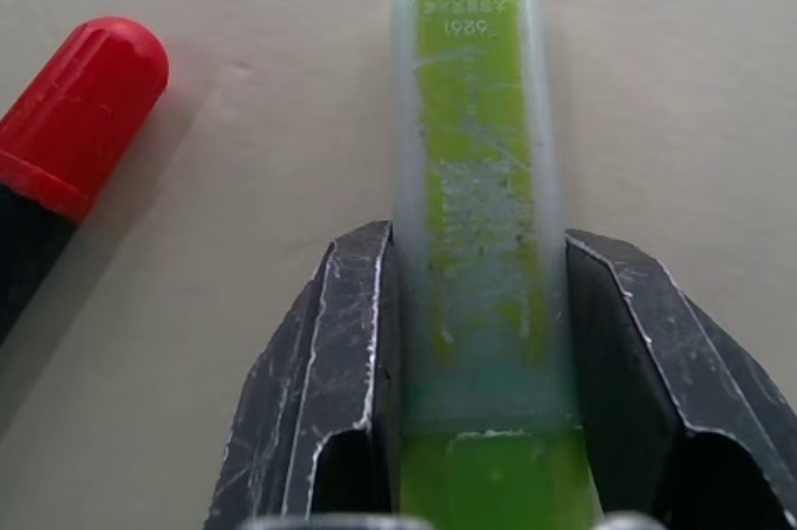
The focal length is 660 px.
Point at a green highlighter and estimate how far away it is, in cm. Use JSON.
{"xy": [496, 472], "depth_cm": 8.1}
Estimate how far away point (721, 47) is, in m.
0.128
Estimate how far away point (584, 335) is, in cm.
8.2
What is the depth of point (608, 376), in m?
0.073
